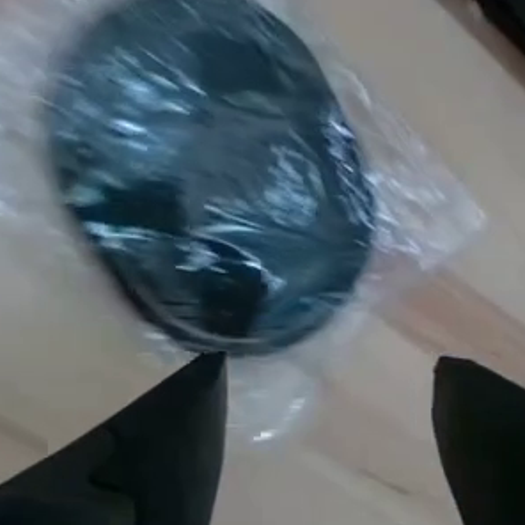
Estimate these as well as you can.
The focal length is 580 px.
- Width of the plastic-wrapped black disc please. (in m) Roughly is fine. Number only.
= 0.08
